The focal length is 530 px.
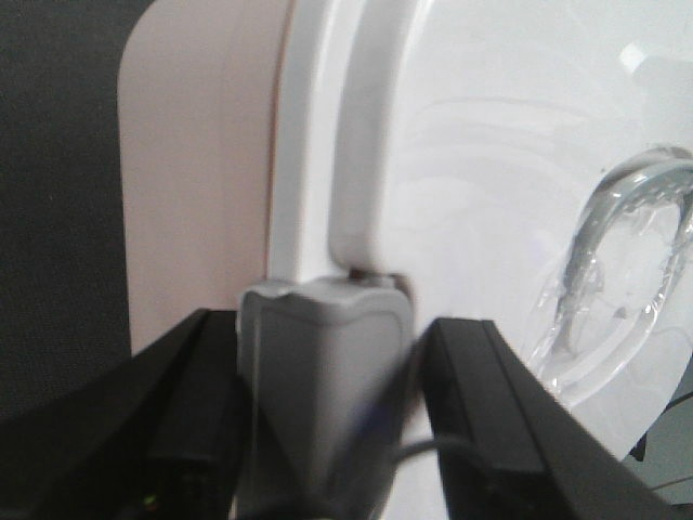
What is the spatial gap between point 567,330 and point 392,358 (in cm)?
9.5

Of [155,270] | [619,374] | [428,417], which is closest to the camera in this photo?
[428,417]

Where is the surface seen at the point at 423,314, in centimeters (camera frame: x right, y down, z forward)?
(1.8, 1.6, 10.9)

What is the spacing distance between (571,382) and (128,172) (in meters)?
0.168

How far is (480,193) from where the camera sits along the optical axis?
0.118m

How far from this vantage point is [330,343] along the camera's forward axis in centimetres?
8.8

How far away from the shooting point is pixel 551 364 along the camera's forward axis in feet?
0.578

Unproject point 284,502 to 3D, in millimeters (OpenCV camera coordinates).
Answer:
(-9, 50, 100)

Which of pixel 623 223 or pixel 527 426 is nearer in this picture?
pixel 527 426

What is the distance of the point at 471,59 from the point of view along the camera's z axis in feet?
0.323

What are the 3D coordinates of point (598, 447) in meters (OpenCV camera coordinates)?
(0.036, 0.029, 0.073)

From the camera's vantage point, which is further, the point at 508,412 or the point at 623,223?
the point at 623,223

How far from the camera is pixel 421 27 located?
0.088 meters

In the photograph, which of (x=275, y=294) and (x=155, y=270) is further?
(x=155, y=270)

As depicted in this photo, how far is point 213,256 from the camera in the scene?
4.38 inches

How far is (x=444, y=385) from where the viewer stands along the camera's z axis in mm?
94

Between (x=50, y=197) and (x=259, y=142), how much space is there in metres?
0.258

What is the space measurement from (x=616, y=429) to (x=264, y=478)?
212 mm

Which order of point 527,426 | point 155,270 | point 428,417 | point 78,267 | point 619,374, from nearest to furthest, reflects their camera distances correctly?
point 527,426, point 428,417, point 155,270, point 619,374, point 78,267

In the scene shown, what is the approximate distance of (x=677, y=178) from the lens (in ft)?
0.561

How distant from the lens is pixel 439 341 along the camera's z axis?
102mm

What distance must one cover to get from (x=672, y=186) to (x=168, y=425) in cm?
16.7

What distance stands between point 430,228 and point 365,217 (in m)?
0.019
